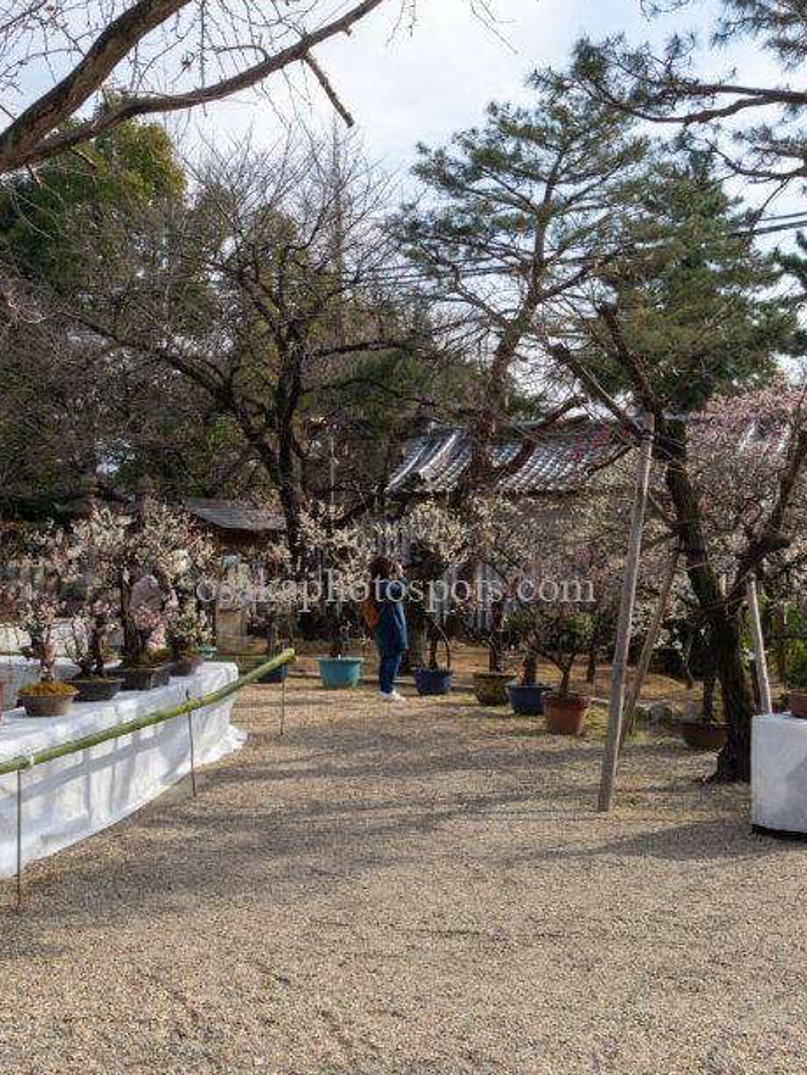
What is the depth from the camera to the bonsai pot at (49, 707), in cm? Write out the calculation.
Edge pixels: (21, 705), (71, 705)
Physical size across the line of sight ≈ 28.4 cm
Apparent size = 71 - 21 = 50 px
Focal length ≈ 1240 px
Distance = focal length · physical size / apparent size = 1240 · 28.4 / 50 = 704.3 cm
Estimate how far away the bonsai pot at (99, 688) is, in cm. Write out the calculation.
Edge pixels: (71, 684), (121, 681)
Physical size across the line of sight ≈ 31.0 cm
Apparent size = √((121 - 71)² + (684 - 681)²) = 50 px
Distance = focal length · physical size / apparent size = 1240 · 31.0 / 50 = 768.8 cm
